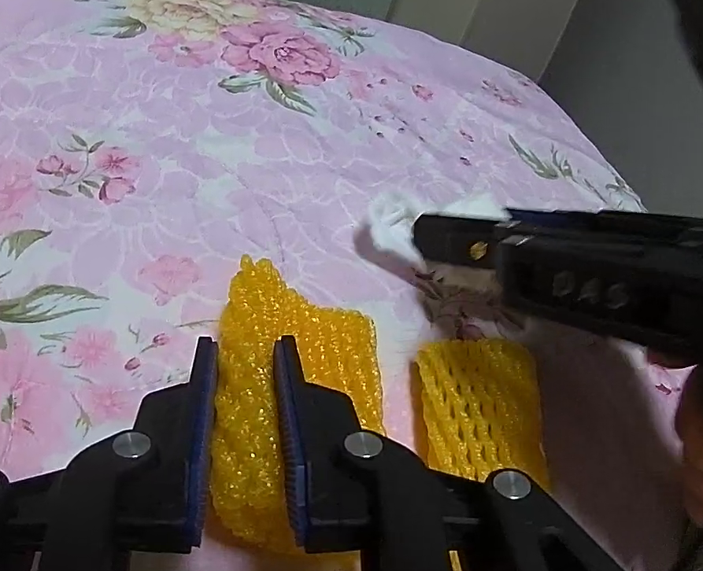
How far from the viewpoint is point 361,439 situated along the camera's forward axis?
0.085 m

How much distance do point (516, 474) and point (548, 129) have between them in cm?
36.6

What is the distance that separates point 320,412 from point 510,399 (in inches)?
3.38

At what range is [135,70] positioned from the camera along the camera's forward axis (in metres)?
0.221

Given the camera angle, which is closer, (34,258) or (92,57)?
(34,258)

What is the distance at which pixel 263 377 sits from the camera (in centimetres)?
11.6

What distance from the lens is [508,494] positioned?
0.241ft

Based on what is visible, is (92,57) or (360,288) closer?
(360,288)

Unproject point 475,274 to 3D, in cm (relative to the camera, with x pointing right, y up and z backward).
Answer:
(4.7, 0.3, -17.9)

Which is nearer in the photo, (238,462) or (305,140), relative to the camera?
(238,462)

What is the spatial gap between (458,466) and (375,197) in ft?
0.426

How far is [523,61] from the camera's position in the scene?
1.039 m

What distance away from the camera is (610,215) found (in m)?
0.184

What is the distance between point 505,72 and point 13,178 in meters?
0.453

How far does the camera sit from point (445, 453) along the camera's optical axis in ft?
0.456

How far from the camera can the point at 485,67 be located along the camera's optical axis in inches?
16.97

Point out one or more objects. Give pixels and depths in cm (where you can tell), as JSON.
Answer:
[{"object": "pink floral cloth", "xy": [5, 123], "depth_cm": 16.5}, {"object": "tissue", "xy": [391, 225], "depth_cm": 20.4}, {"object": "yellow foam net", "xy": [336, 351]}]

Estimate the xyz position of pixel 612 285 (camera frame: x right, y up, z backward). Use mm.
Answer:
(61, -2, -100)
